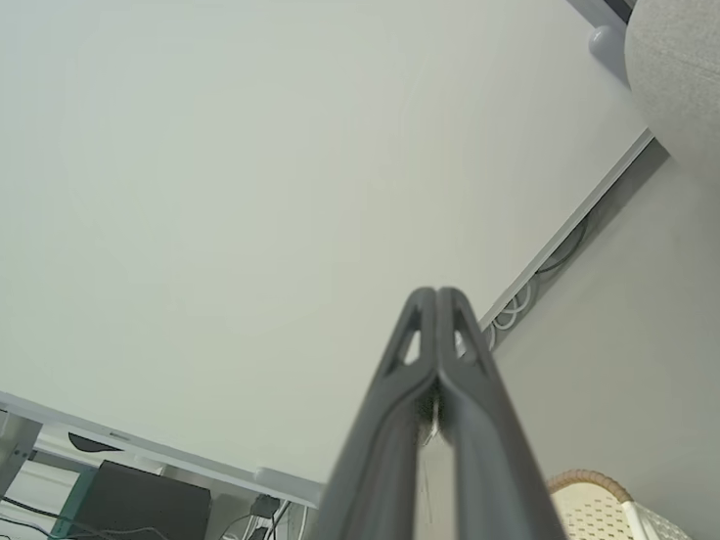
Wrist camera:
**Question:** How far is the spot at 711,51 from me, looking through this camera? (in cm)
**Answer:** 24.6cm

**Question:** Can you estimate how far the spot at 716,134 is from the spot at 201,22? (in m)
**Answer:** 0.546m

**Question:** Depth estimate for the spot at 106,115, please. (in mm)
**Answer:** 629mm

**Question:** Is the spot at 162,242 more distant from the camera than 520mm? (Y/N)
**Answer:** Y

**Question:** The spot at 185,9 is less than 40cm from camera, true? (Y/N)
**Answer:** N

